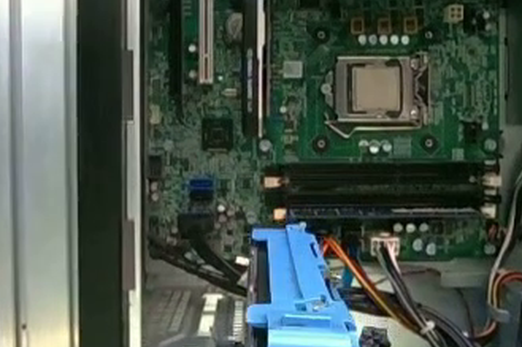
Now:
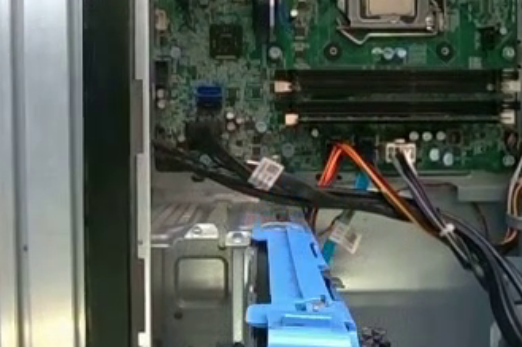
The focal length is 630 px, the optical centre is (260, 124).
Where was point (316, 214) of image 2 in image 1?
hidden
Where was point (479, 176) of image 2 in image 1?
[462, 263]
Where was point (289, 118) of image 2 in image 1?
[278, 212]
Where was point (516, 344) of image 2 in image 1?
out of view
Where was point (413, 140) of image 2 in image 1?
[397, 232]
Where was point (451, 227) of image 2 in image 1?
[431, 324]
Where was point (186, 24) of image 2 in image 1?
[178, 118]
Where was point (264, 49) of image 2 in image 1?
[254, 142]
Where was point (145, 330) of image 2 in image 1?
out of view
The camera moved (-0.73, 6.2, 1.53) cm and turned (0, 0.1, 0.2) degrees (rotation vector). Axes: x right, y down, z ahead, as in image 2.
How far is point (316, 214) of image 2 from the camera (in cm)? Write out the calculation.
Match in image 1: hidden, so can't triangulate
Depth by eye ≈ 37.0 cm
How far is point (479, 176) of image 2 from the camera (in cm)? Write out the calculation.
Match in image 1: (462, 263)
Lens distortion: small
Without the rotation = (462, 263) rotated by (0, -0.1, -0.2) degrees = (461, 262)
Shift in y = 262 - 176 = 86 px
Pixels from centre = 262 - 124 = 138 px
Depth = (focal length × move down - pixels from centre × move ahead) / shift = (630 × 6.2 - 138 × 1.53) / 86 = (3906 - 211.14) / 86 = 3694.86 / 86 = 43.0 cm
